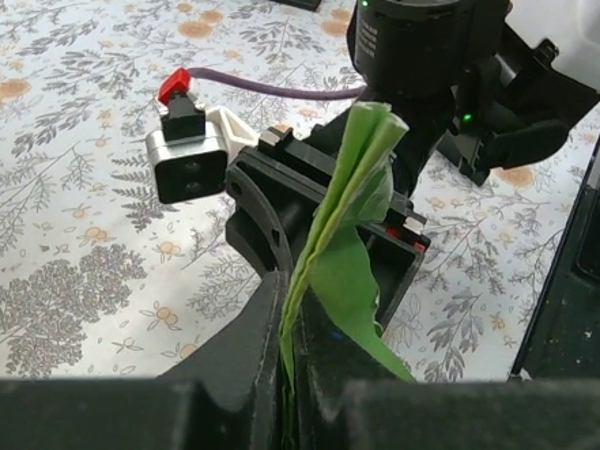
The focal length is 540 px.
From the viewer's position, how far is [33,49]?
573mm

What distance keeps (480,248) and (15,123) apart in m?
0.441

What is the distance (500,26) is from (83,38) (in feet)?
1.607

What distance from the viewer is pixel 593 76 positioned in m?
0.298

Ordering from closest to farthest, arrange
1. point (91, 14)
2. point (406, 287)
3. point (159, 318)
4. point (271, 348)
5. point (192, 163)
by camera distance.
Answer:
point (271, 348)
point (406, 287)
point (192, 163)
point (159, 318)
point (91, 14)

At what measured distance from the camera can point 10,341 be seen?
352 mm

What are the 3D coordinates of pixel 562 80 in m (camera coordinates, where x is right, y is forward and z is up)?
(0.146, 0.296, 0.080)

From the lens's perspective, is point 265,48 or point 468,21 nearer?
point 468,21

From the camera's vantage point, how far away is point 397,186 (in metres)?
0.277

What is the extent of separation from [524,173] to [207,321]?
1.188 ft

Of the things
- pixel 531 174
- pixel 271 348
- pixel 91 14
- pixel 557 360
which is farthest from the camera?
pixel 91 14

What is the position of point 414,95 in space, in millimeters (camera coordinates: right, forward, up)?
(59, 278, 67)

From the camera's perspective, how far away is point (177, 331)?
1.230 ft

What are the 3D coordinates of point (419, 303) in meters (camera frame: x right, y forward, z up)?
(0.094, 0.421, -0.062)

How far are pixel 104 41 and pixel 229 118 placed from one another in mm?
395

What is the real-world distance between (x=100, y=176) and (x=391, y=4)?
12.36 inches

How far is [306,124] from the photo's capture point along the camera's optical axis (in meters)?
0.551

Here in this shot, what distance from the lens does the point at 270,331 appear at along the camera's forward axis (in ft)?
0.327

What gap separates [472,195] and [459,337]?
0.541 ft

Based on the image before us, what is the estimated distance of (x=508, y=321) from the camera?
42.2 centimetres

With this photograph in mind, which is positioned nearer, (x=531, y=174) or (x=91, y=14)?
(x=531, y=174)

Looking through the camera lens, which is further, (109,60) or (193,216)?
(109,60)

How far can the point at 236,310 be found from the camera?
39.3 centimetres
